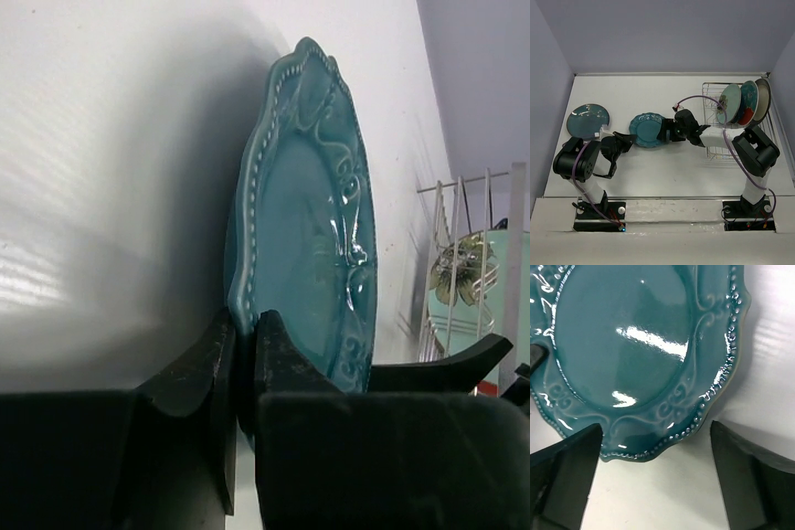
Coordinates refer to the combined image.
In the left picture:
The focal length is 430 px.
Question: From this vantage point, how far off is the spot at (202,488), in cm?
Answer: 6.8 cm

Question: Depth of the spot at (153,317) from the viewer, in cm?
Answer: 14.3 cm

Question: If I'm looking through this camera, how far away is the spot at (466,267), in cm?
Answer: 49.0 cm

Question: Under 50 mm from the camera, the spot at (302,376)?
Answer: no

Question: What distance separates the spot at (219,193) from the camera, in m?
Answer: 0.171 m

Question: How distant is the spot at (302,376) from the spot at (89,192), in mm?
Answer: 77 mm

